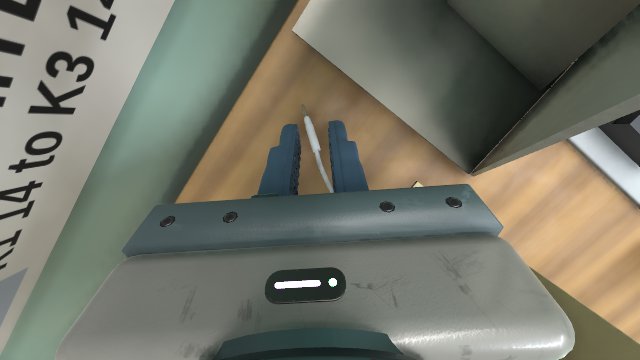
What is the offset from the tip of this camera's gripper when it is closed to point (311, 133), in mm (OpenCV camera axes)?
(-3, -5, 20)

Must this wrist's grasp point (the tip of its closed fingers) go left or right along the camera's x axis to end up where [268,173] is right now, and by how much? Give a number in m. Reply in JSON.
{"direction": "left", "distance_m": 0.021}

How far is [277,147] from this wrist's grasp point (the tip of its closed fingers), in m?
0.04

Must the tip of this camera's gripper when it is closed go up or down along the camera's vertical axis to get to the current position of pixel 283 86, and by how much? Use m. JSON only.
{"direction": "up", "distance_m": 0.045}

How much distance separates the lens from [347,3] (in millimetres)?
169

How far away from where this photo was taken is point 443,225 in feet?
0.21

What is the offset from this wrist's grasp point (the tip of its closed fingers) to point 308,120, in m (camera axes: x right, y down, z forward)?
(-0.005, -0.016, 0.023)

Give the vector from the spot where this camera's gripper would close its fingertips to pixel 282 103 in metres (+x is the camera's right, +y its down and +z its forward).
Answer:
(-0.027, -0.032, 0.029)

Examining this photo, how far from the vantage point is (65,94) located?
8.0cm

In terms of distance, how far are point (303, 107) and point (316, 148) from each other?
0.04m

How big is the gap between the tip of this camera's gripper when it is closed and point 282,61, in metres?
0.07

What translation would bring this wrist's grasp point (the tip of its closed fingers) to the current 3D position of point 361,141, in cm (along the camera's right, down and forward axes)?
(4.0, -0.2, 3.7)

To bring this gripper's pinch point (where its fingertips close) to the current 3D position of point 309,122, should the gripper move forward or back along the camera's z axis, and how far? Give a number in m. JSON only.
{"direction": "forward", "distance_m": 0.023}

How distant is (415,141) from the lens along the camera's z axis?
197 millimetres

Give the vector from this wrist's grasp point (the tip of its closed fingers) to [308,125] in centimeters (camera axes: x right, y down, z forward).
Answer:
(-0.5, -1.2, 2.2)

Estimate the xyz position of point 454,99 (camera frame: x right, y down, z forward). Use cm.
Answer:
(10.9, -6.5, 18.5)

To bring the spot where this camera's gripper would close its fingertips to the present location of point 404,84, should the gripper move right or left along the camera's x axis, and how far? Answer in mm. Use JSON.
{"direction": "right", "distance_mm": 72}

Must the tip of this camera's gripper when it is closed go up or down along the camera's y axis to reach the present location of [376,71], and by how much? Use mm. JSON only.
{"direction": "up", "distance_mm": 54}
